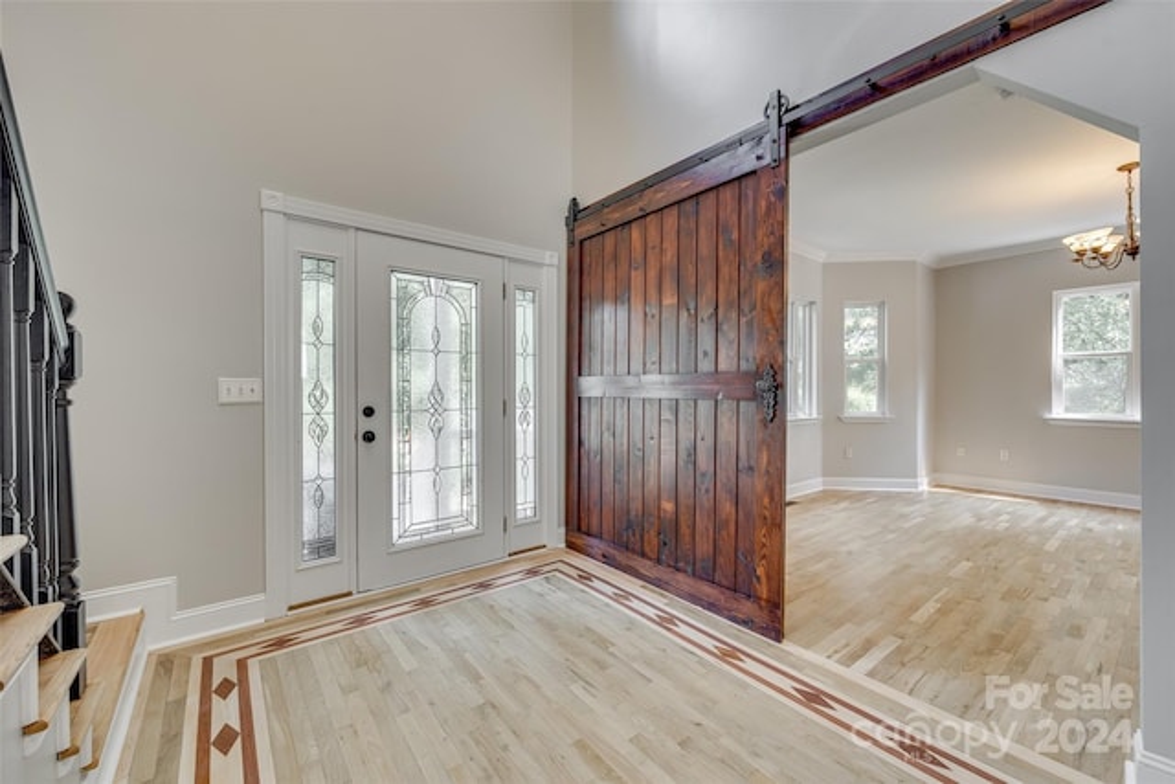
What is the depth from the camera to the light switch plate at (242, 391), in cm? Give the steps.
Edge pixels: (217, 391), (263, 391)
Physical size across the line of sight ≈ 21.5 cm
Size in pixels = 263 - 217 = 46 px
Focal length ≈ 510 px
Distance from the camera = focal length · physical size / size in pixels = 510 · 21.5 / 46 = 238.4 cm
